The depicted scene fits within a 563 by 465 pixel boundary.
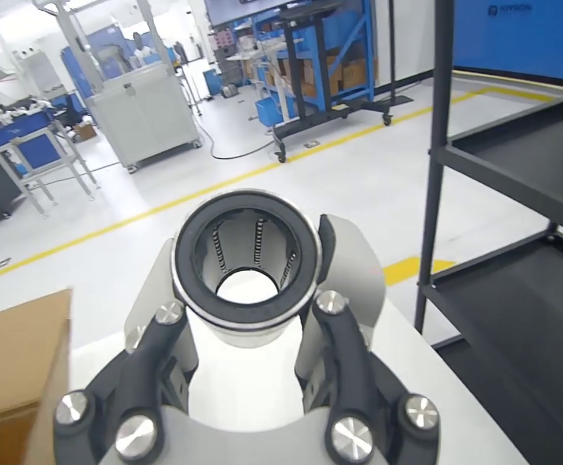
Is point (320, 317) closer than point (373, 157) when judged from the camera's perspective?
Yes

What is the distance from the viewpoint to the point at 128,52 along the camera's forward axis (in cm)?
298.1

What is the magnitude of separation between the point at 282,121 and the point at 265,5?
1199 millimetres

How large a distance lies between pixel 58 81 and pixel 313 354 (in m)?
5.82

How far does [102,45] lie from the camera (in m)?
2.82

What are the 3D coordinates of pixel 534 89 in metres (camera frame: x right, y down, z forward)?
(2.136, -1.206, 2.429)

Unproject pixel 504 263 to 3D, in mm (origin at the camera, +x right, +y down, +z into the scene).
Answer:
(531, 75, 693)

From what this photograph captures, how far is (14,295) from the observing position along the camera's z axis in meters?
1.87

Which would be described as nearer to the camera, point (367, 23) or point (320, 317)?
point (320, 317)

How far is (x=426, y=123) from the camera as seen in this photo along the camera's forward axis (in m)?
2.48

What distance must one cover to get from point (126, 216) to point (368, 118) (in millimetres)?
2499

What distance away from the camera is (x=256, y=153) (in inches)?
112.46

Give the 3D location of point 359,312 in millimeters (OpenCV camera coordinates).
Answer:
(24, 26, 92)

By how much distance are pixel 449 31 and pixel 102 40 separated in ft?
12.41

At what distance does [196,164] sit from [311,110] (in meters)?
1.33

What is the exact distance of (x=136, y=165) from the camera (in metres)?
3.54

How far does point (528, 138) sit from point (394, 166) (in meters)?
1.68

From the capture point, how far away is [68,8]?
259.8 cm

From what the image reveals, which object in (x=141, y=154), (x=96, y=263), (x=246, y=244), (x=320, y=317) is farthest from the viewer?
(x=141, y=154)

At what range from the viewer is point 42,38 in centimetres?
403.6

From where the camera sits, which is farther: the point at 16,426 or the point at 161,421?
the point at 16,426

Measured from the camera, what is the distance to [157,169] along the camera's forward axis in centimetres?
322.5

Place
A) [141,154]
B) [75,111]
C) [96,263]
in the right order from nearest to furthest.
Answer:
1. [96,263]
2. [141,154]
3. [75,111]
